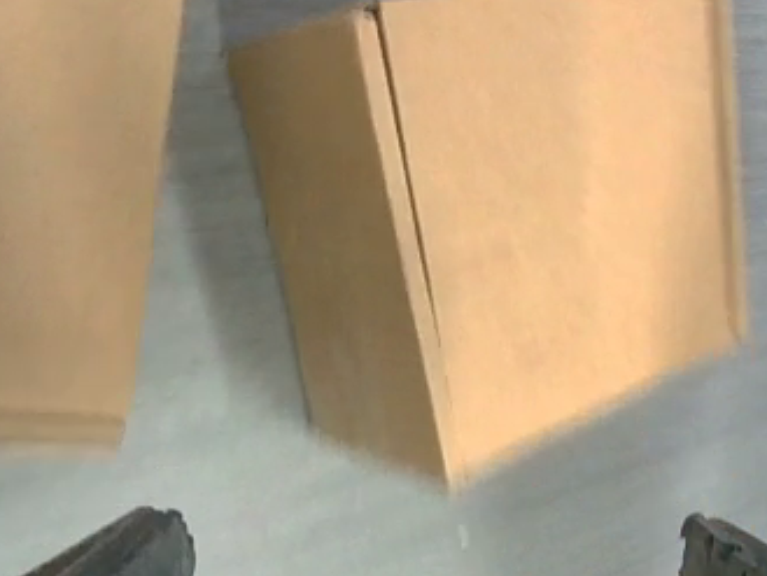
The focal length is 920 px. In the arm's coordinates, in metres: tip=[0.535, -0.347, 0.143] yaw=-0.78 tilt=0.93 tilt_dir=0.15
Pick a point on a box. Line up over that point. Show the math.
Box: pixel (495, 166)
Going straight down, the gripper lands at: (179, 435)
Error right in the picture ≈ 0.048 m
Error up in the picture ≈ 0.063 m
Picture right, in the arm's axes = (cos(yaw), sin(yaw)) = (cos(-0.78), sin(-0.78)) = (0.711, -0.703)
Picture up, in the arm's axes = (-sin(yaw), cos(yaw)) = (0.703, 0.711)
Move = error right * picture right + error up * picture up = 0.048 * (0.711, -0.703) + 0.063 * (0.703, 0.711) = (0.078, 0.011) m
Target = tip + move = (0.535, -0.347) + (0.078, 0.011) = (0.613, -0.336) m
Length of the move = sqrt(0.078^2 + 0.011^2) = 0.079 m
Lined up already (within 0.02 m)? 0.079 >= 0.02, so no
